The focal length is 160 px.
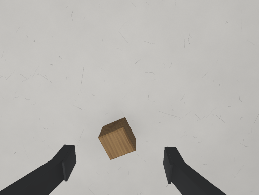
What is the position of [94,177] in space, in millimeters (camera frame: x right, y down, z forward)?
(-44, 101, 205)

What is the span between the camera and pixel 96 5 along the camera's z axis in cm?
15.2

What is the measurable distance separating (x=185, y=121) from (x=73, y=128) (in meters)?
0.128

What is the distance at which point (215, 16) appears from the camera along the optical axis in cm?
15.1

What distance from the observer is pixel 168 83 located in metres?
0.170

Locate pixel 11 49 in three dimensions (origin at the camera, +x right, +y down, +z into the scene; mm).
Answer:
(-121, -49, 166)

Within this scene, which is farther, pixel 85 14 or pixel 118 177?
pixel 118 177

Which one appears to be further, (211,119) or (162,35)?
(211,119)

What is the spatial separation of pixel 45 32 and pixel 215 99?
0.613 ft

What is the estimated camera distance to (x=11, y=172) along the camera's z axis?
0.680 ft

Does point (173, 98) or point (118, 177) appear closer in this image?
point (173, 98)

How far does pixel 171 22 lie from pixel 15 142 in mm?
221

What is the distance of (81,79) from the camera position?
17.2 centimetres

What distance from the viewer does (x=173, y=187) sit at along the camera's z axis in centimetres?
20.5

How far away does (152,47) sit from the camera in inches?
6.32

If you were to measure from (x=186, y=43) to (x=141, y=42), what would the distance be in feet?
0.145

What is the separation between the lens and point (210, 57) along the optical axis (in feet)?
0.529
